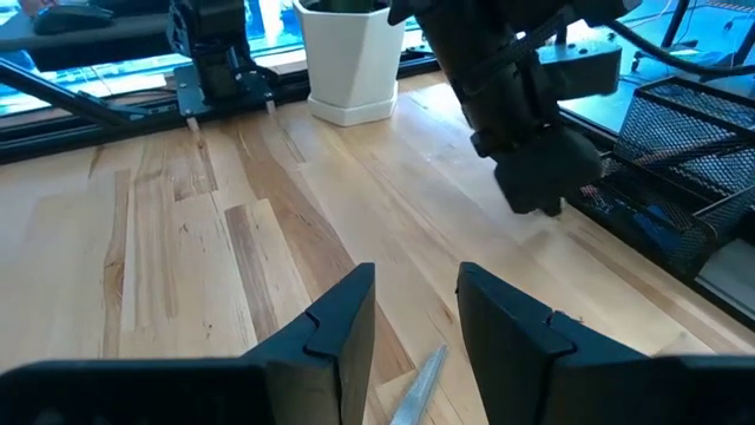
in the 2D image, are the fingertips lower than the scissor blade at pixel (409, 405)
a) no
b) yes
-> a)
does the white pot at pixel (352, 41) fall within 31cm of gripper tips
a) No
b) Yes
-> a)
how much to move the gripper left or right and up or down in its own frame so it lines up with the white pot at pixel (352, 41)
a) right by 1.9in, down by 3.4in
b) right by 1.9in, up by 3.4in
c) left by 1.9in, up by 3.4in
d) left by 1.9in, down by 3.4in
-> c)
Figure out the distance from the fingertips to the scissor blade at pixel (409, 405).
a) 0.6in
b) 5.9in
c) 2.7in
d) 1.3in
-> b)
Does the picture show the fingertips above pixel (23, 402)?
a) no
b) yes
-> b)
